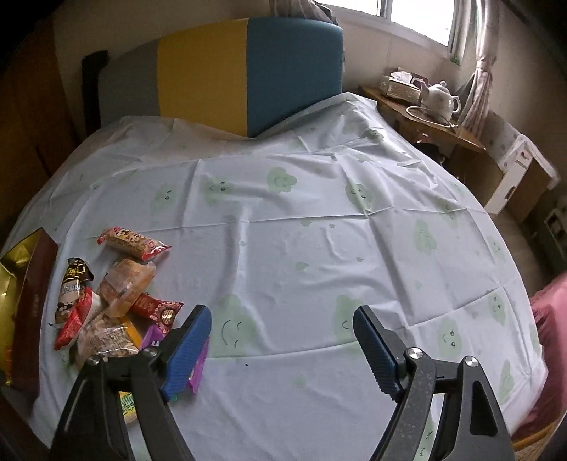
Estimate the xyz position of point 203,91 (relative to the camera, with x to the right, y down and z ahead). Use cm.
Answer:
(-29.5, -59.7, 63.6)

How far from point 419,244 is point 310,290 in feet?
0.562

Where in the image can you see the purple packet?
[196,365]

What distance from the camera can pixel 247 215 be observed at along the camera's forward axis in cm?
28.2

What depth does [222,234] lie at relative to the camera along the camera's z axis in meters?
0.263

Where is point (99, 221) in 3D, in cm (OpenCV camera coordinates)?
(-30.5, -4.4, 26.9)

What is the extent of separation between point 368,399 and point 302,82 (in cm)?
90.2

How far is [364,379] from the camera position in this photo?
164mm

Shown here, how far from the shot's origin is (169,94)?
62.3cm

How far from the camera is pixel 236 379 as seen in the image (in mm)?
165

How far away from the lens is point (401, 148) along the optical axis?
44.6 centimetres

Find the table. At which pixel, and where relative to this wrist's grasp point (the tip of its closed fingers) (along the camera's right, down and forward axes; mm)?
(319,220), offset (48, -72, 151)

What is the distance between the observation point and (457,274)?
0.757 feet

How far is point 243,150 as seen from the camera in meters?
0.681

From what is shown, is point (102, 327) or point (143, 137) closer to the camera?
point (102, 327)

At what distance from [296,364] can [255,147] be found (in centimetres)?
67.0

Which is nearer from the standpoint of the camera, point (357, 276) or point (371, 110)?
point (357, 276)

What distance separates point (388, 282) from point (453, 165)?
1043 millimetres

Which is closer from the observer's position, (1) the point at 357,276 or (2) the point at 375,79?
(1) the point at 357,276
